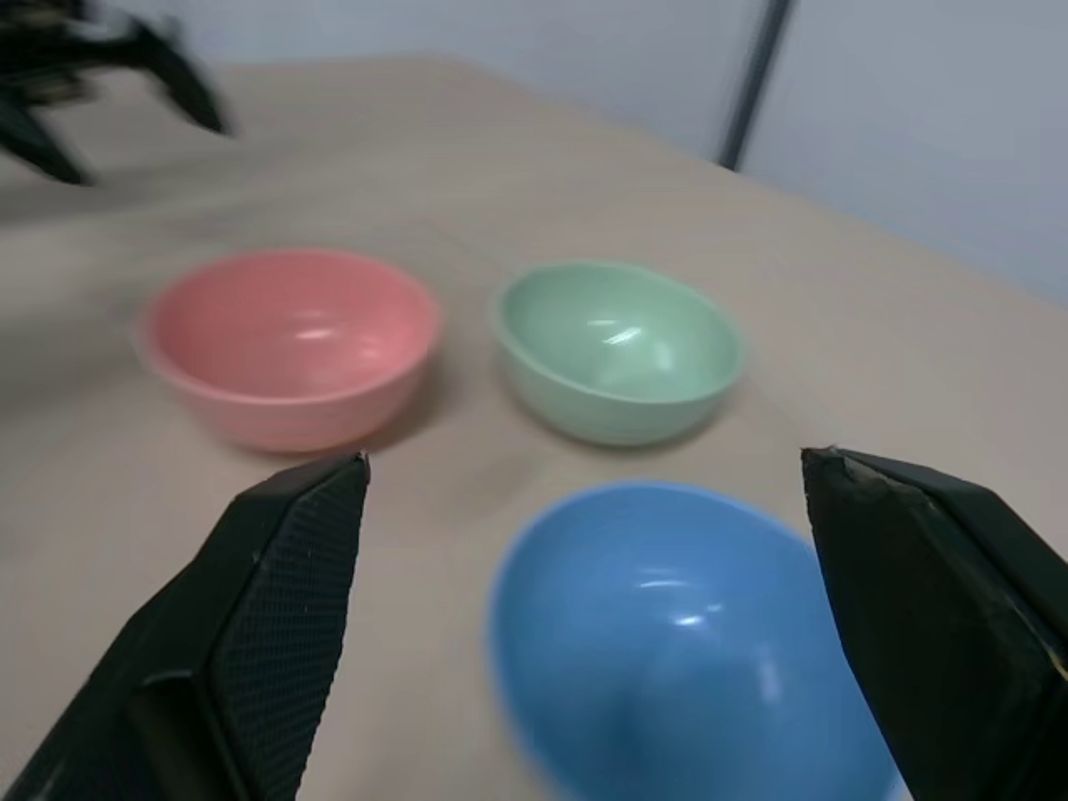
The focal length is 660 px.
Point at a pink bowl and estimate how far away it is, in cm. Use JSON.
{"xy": [294, 349], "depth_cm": 34.6}
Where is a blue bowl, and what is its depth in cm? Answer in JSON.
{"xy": [670, 659], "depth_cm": 23.9}
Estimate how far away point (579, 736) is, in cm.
21.1
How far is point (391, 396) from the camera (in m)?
0.29
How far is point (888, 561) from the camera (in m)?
0.07
